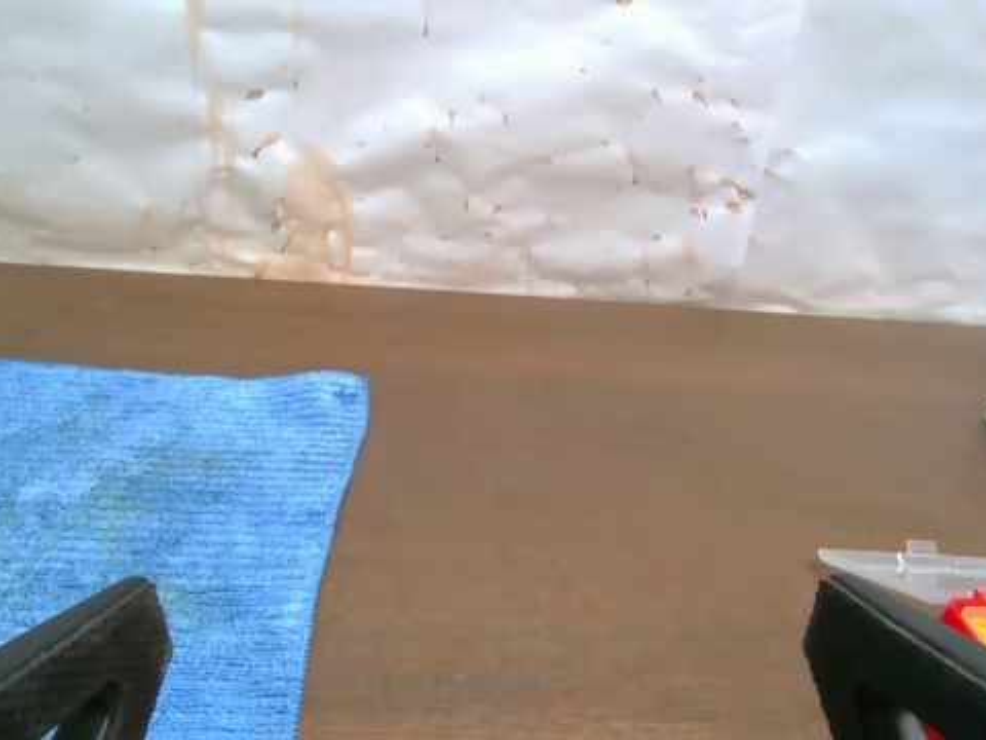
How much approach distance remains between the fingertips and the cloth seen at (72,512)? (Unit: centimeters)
18.5 cm.
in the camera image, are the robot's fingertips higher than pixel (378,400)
No.
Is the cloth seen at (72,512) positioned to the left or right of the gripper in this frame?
Left.
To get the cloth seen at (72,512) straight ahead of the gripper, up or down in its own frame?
Down.
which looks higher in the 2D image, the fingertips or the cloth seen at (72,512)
The cloth seen at (72,512).
